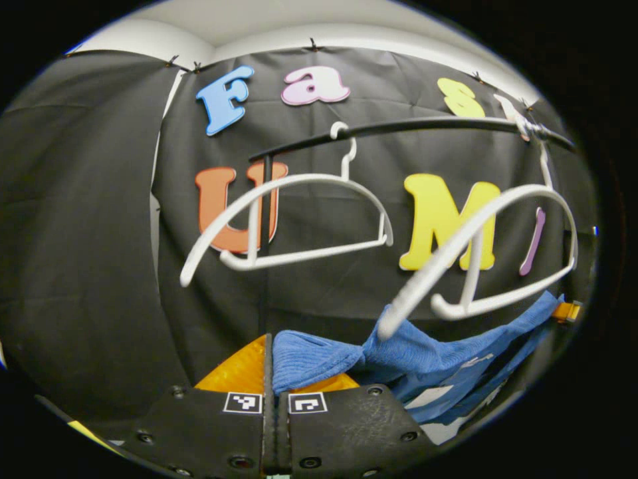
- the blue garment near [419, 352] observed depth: 11.2 cm
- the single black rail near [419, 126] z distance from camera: 17.5 cm
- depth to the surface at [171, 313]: 59.5 cm
